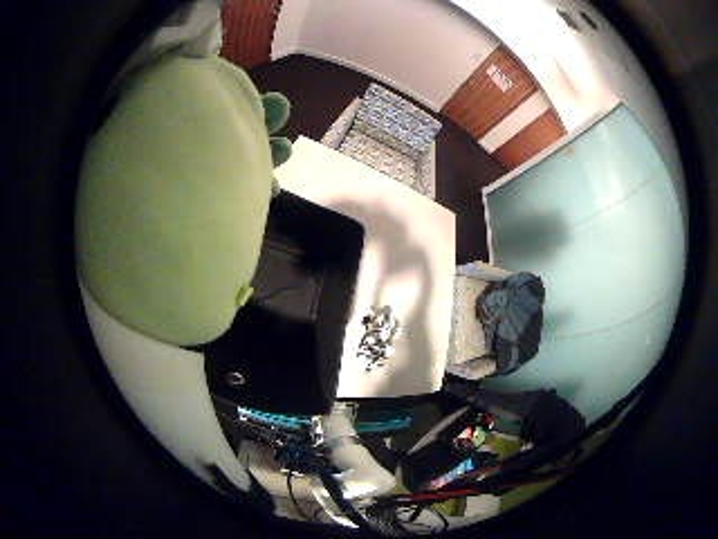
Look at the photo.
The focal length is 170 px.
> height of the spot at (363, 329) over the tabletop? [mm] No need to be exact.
0 millimeters
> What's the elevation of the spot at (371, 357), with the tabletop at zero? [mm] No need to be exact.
79 millimeters
